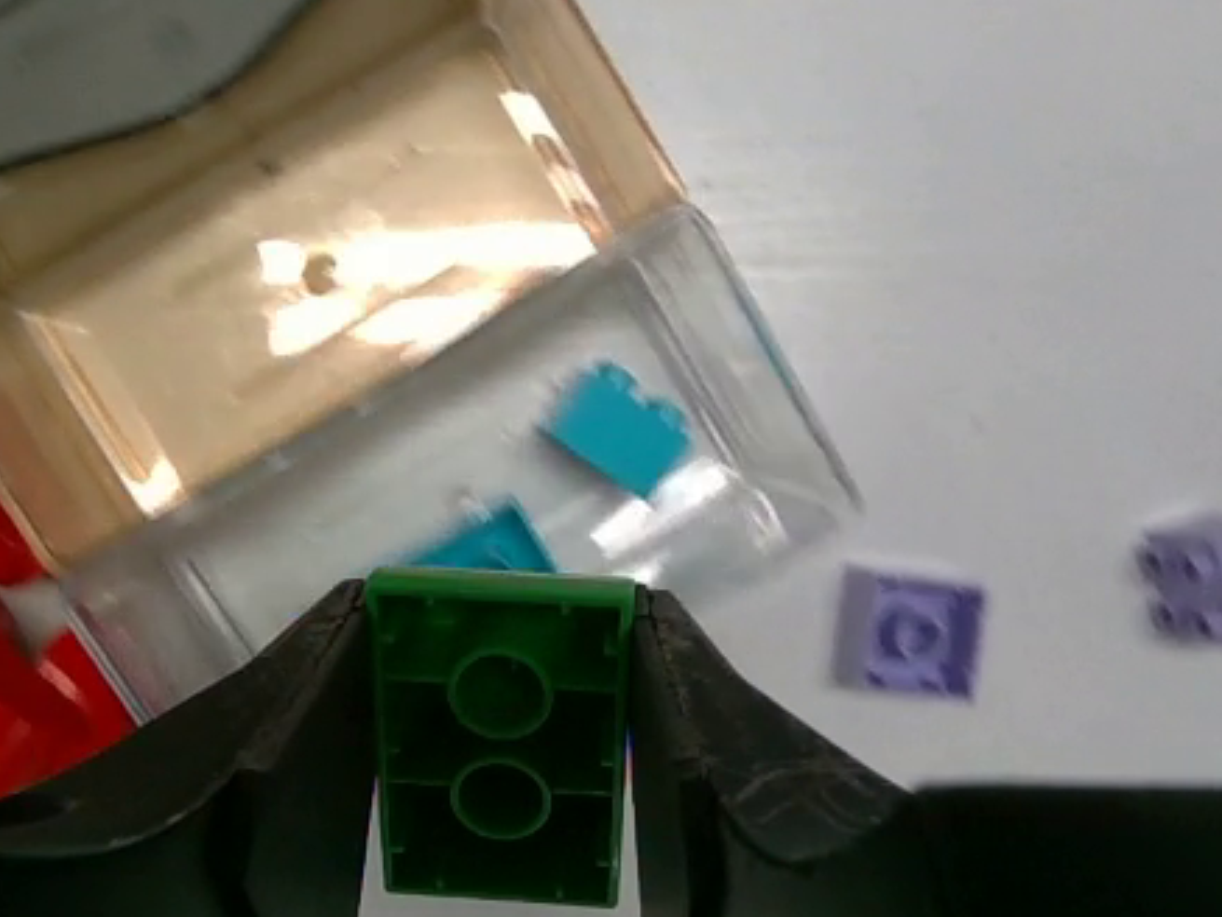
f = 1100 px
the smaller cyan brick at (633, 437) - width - 0.021 m
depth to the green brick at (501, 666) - 0.135 m
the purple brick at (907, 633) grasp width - 0.036 m
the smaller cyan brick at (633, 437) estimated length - 0.033 m
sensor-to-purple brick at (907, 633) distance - 0.294 m
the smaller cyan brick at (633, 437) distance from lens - 0.270 m
